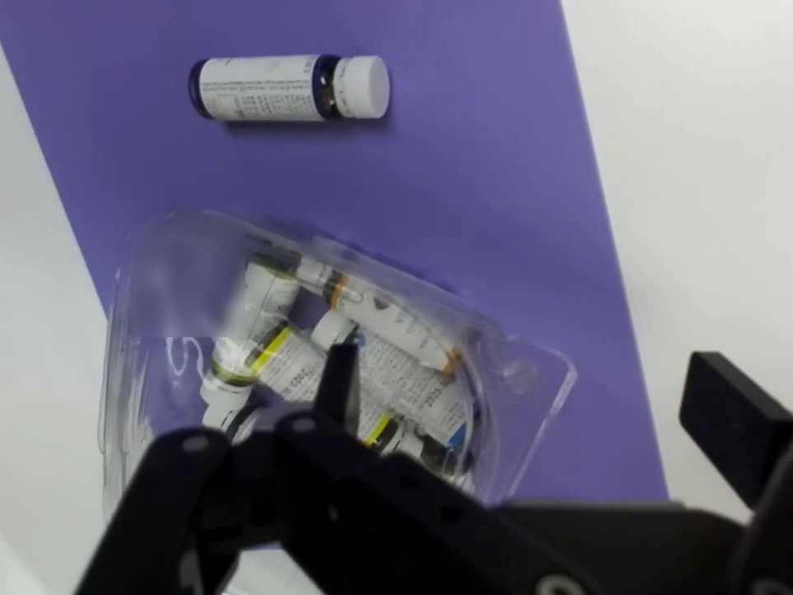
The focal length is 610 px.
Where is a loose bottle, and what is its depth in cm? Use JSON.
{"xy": [293, 87], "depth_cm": 22.5}
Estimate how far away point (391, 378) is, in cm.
24.6
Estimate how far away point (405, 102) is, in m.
0.237
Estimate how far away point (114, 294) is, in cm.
31.8
